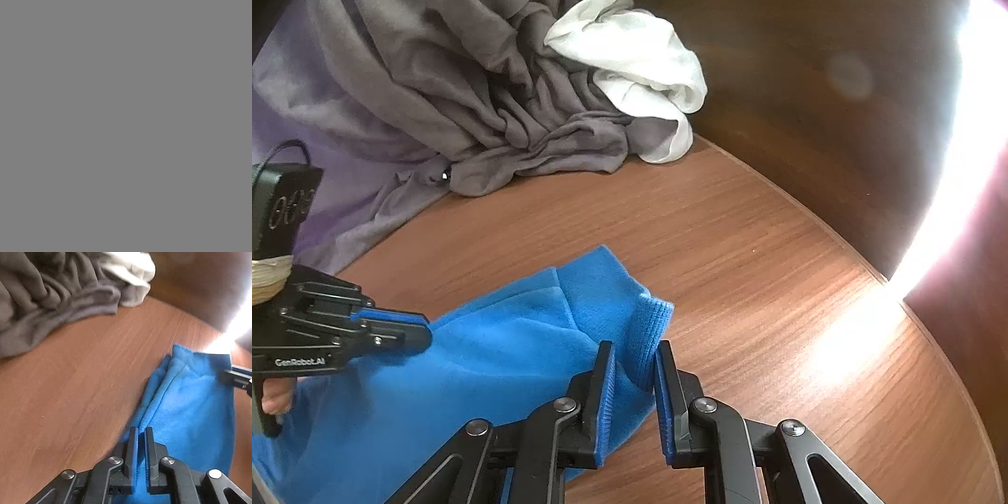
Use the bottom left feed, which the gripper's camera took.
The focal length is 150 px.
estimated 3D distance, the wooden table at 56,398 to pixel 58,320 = 120 mm
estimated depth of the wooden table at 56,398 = 153 mm
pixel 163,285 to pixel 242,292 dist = 165 mm
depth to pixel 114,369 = 183 mm
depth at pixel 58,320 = 200 mm
